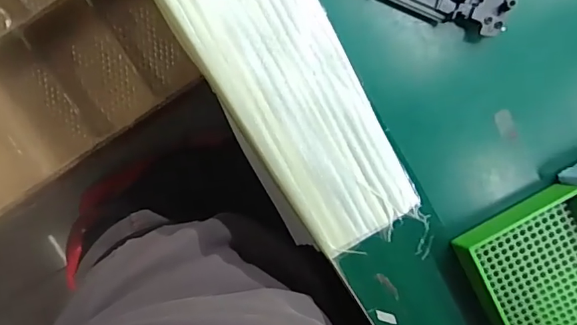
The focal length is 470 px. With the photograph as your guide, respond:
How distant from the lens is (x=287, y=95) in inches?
13.43

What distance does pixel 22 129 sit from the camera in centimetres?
51.2

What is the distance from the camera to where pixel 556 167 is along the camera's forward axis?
387 millimetres

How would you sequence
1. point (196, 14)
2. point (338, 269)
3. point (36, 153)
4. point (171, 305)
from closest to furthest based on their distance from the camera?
point (171, 305) → point (196, 14) → point (338, 269) → point (36, 153)

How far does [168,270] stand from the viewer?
36.6cm

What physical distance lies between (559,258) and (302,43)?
244mm

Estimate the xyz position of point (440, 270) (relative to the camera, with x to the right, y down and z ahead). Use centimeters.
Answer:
(11.2, 8.2, 37.6)

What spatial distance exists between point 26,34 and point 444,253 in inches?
17.78

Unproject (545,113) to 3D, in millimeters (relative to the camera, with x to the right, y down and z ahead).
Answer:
(225, -43, 470)

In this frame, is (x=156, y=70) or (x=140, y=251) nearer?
(x=140, y=251)

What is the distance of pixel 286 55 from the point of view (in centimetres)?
33.9

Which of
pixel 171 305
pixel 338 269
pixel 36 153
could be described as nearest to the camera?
pixel 171 305

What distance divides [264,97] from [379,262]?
5.89 inches

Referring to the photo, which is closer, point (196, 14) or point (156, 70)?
point (196, 14)

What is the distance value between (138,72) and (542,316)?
0.46 m

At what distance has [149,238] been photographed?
391 mm

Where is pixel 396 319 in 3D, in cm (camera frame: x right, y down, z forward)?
(8.0, 11.9, 37.0)

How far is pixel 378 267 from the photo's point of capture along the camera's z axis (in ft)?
1.20

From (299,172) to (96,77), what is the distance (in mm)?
319

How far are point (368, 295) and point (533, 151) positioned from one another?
9.67 inches

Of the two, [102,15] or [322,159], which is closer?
[322,159]

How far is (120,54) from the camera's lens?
1.772 ft

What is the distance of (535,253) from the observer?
1.230 ft
